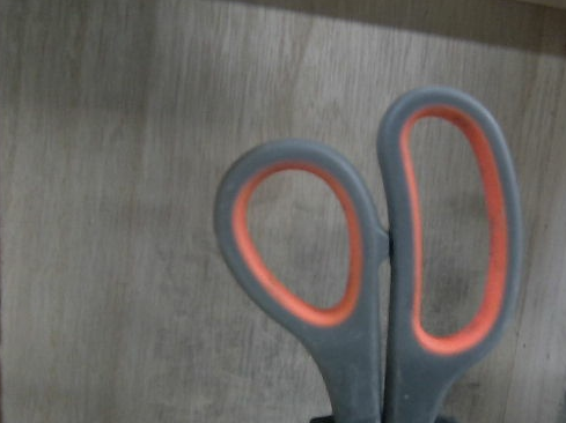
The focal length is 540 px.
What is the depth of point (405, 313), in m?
0.143
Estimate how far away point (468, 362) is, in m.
0.147
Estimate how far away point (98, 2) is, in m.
0.181
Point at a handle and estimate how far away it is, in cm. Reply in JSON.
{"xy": [426, 363], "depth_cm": 14.4}
